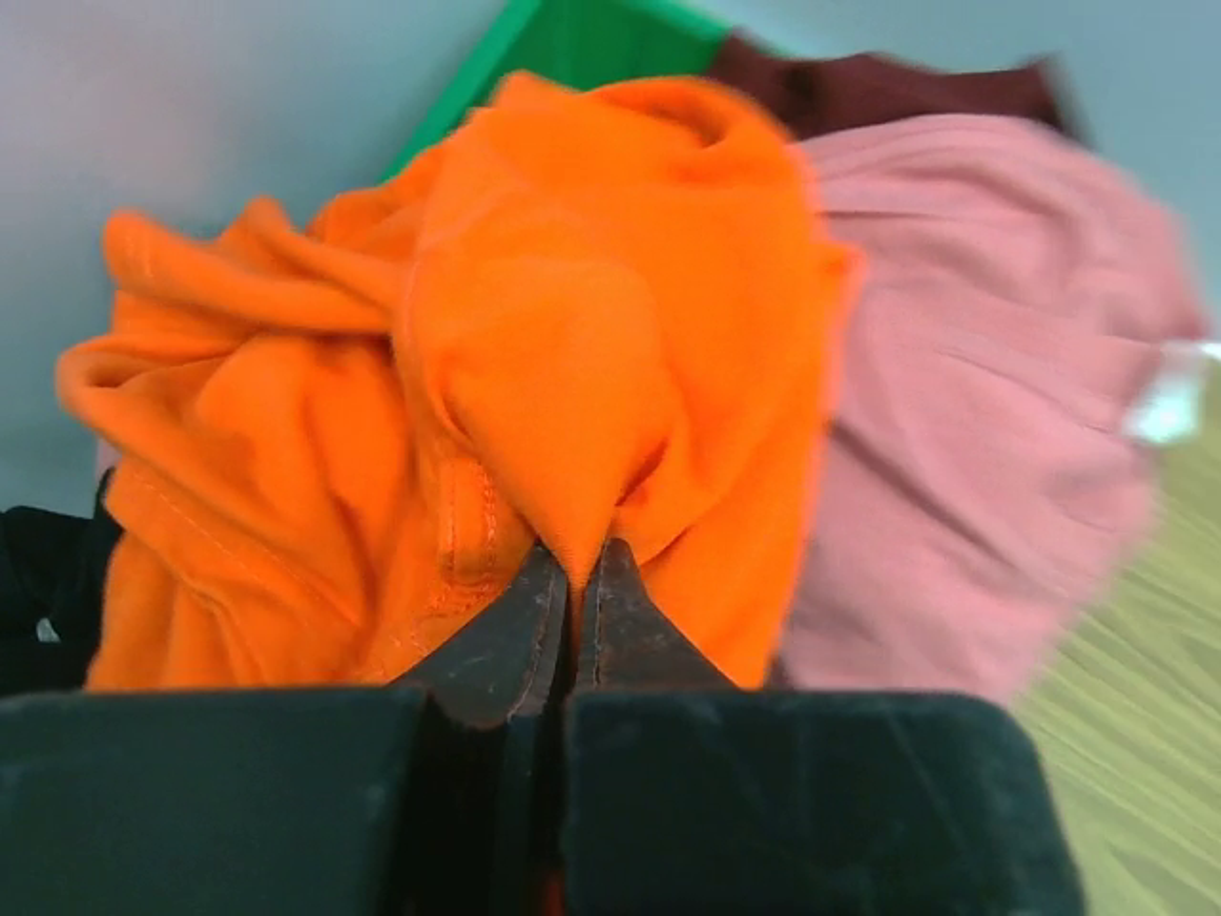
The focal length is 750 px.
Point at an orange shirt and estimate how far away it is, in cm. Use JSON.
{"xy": [561, 334], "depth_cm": 13.3}
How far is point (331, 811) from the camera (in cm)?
3.1
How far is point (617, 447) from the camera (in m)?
0.13
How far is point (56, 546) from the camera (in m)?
0.19
